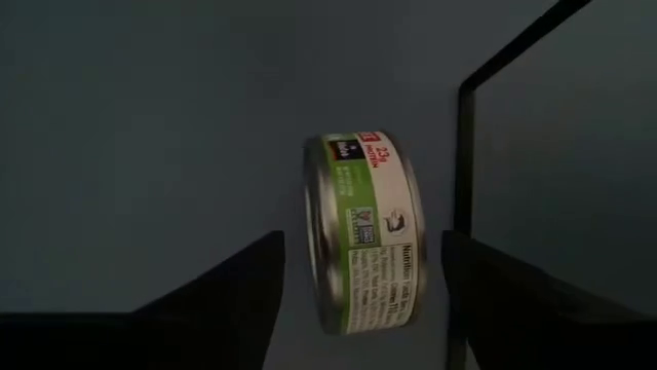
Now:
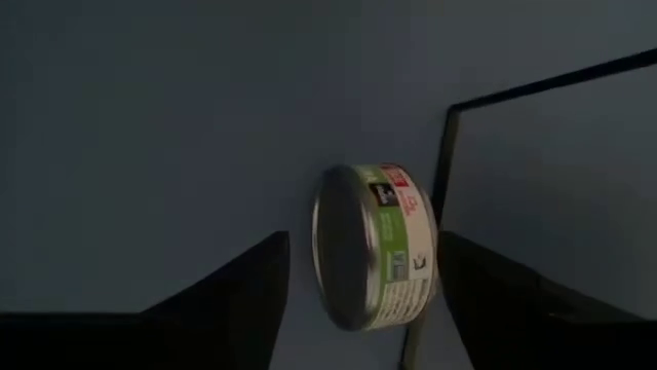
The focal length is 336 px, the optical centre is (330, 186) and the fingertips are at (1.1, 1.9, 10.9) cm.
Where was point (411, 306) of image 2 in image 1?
[397, 288]
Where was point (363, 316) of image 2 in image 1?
[335, 307]
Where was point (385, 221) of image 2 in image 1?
[342, 174]
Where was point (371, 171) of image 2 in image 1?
[340, 133]
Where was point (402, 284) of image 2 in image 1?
[374, 251]
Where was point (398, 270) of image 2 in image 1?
[364, 233]
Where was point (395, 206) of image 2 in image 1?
[359, 158]
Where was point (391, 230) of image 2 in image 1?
[351, 184]
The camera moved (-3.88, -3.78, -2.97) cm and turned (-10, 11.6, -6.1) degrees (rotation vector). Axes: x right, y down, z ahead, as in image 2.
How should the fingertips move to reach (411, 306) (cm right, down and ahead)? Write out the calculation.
Match in image 1: (397, 288)
Lens distortion: small
With the camera's turn undone = (397, 288) rotated by (10, -11.6, 6.1) degrees = (319, 228)
Parallax in x = 319 - 411 = -92 px
Pixels from centre = 319 - 330 = -11 px
Depth = (focal length × move right - pixels from centre × move ahead) / parallax = (336 × (-3.88) - (-11) × (-2.97)) / (-92) = (-1303.68 - 32.67) / (-92) = -1336.35 / (-92) = 14.5 cm
Right of the camera = (x - centre x) × depth / focal length = (411 - 330) × 14.5 / 336 = 3.5 cm
Down from the camera = (y - centre y) × depth / focal length = (306 - 186) × 14.5 / 336 = 5.2 cm
Offset = (right, down, depth) - fingertips = (3.5, 5.2, 14.5) - (1.1, 1.9, 10.9) = (2.4, 3.3, 3.6) cm
Between the fingers? no
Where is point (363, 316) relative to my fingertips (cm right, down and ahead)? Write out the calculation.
Match in image 1: (335, 307)
Lens distortion: small
With the camera's turn undone = (335, 307) rotated by (10, -11.6, 6.1) degrees = (258, 242)
Parallax in x = 258 - 363 = -105 px
Pixels from centre = 258 - 330 = -72 px
Depth = (focal length × move right - pixels from centre × move ahead) / parallax = (336 × (-3.88) - (-72) × (-2.97)) / (-105) = (-1303.68 - 213.84) / (-105) = -1517.52 / (-105) = 14.5 cm
Right of the camera = (x - centre x) × depth / focal length = (363 - 330) × 14.5 / 336 = 1.4 cm
Down from the camera = (y - centre y) × depth / focal length = (316 - 186) × 14.5 / 336 = 5.6 cm
Offset = (right, down, depth) - fingertips = (1.4, 5.6, 14.5) - (1.1, 1.9, 10.9) = (0.3, 3.7, 3.6) cm
Between the fingers? no
